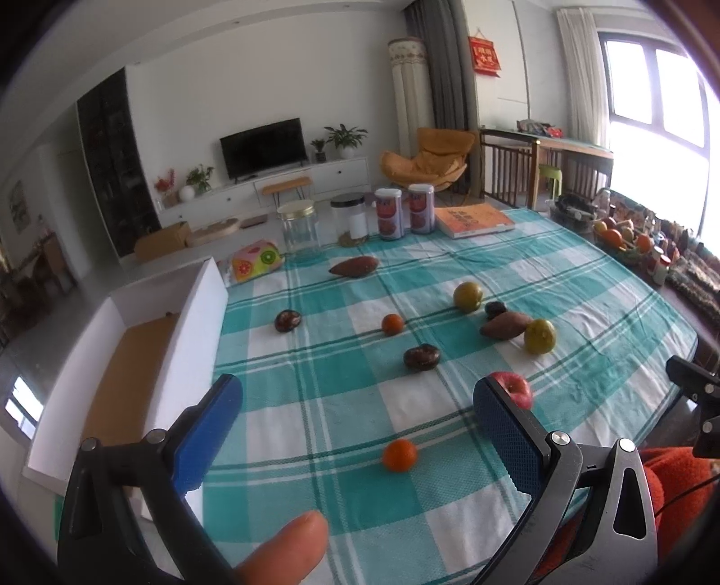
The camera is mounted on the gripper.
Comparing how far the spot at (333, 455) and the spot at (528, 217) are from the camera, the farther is the spot at (528, 217).
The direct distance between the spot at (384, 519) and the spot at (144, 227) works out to three hundred forty-seven centimetres.
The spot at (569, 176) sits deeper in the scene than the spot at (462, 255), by one hundred seventy-three centimetres.
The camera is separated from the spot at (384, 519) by twenty centimetres.
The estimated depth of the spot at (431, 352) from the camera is thirty-four centimetres.
